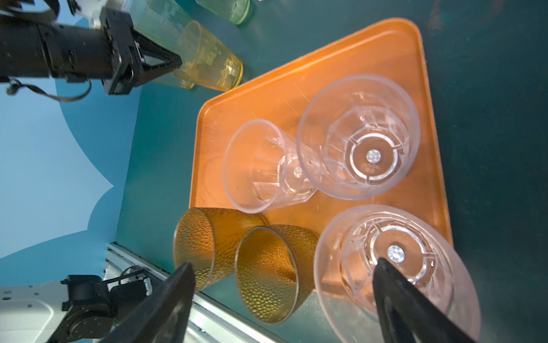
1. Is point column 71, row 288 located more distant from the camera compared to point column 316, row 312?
yep
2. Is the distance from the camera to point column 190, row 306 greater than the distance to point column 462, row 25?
nope
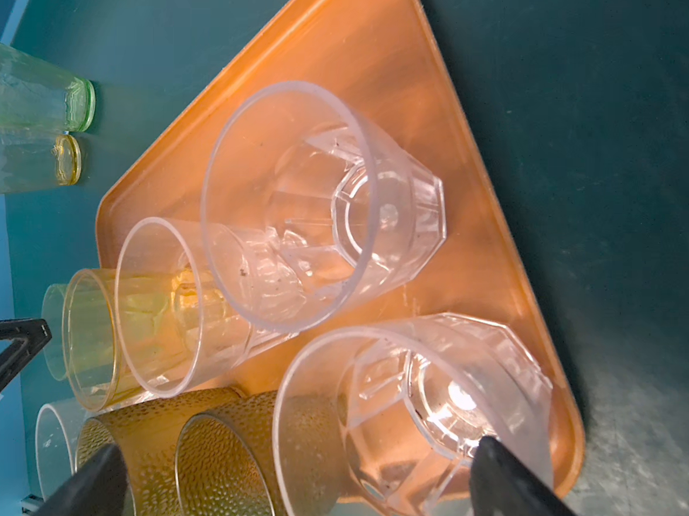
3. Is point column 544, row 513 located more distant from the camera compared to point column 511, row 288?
nope
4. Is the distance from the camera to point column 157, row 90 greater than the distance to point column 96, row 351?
yep
